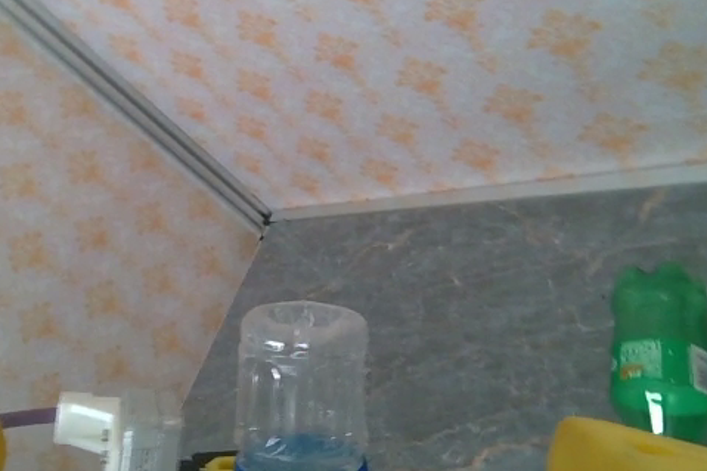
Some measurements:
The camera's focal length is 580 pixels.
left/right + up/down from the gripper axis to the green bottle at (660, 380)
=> 25.5 cm to the right, then 18.6 cm down
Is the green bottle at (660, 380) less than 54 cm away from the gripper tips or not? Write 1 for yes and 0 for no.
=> 1
